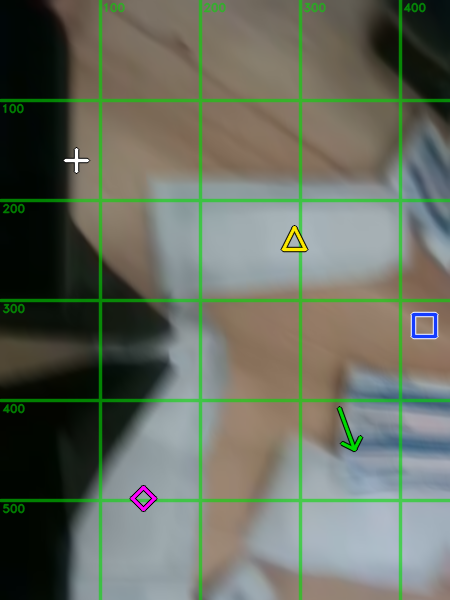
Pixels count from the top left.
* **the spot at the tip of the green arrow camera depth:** 13.2 centimetres
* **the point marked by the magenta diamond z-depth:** 10.7 centimetres
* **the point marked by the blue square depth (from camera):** 14.6 centimetres
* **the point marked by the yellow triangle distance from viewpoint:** 12.8 centimetres
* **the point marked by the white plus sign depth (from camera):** 10.6 centimetres
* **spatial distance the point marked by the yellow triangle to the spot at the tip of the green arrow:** 7.2 centimetres
